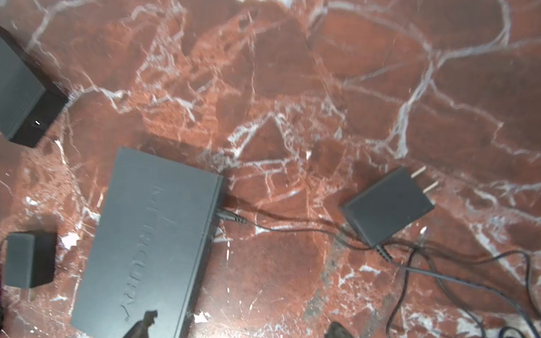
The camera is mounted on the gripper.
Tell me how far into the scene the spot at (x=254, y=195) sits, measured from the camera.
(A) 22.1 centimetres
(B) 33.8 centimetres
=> (A) 22.1 centimetres
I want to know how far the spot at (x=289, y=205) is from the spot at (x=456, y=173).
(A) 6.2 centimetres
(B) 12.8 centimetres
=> (B) 12.8 centimetres
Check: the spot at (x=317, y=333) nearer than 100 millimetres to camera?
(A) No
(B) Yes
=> (A) No
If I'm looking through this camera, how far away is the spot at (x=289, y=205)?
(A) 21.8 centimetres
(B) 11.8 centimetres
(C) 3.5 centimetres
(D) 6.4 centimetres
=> (A) 21.8 centimetres
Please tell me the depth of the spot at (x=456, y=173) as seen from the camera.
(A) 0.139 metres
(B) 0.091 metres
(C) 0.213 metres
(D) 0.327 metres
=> (C) 0.213 metres
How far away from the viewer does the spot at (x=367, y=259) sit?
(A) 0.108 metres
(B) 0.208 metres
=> (B) 0.208 metres
